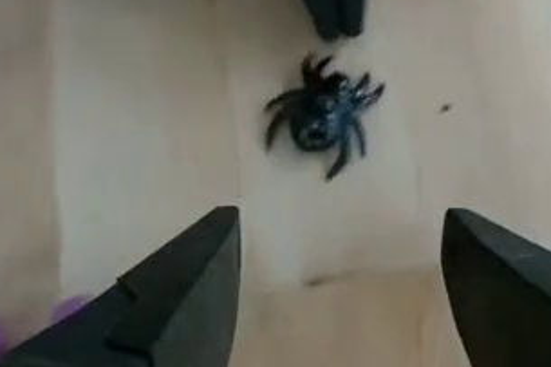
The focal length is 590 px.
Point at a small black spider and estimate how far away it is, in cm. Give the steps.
Location: (322, 107)
Edge pixels: (283, 92), (363, 134)
Apparent size = √((363 − 283)² + (134 − 92)²) = 90 px
True size ≈ 2.3 cm
Distance = focal length × true size / apparent size = 590 × 2.3 / 90 = 15.1 cm
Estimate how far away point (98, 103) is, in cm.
15.2
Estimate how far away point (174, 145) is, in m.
0.15
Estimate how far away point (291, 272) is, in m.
0.14
